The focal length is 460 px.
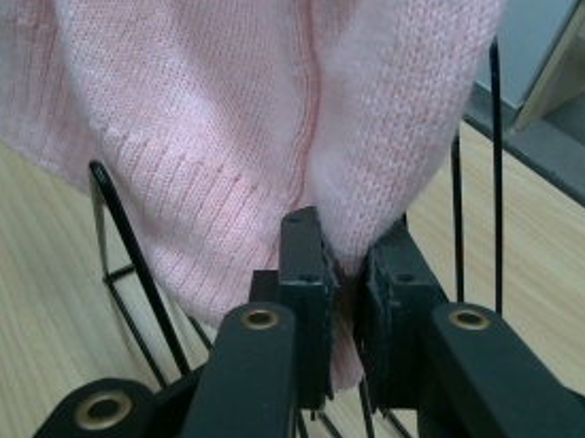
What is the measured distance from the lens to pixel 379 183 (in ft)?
0.279

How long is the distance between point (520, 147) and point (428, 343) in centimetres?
146.3

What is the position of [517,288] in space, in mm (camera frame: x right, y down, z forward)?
(157, 48, 318)

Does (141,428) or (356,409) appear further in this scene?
(356,409)

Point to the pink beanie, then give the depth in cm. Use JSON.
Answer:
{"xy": [254, 143], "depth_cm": 13.3}

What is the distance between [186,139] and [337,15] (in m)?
0.063

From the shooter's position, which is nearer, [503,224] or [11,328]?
[11,328]

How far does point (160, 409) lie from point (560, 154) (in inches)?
60.59

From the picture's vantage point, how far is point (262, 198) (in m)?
0.136

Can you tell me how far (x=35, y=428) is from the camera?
237 mm

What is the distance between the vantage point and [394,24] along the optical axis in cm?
7.4

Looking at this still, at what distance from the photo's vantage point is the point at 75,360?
0.857ft

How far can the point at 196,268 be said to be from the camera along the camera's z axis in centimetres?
15.1

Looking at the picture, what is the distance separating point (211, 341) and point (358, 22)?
22.8 centimetres

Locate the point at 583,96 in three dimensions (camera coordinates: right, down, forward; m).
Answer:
(0.999, -0.419, 1.555)

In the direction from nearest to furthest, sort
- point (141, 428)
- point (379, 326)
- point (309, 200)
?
point (141, 428) → point (379, 326) → point (309, 200)

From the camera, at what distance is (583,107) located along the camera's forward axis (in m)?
1.513

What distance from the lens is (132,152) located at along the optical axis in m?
0.134
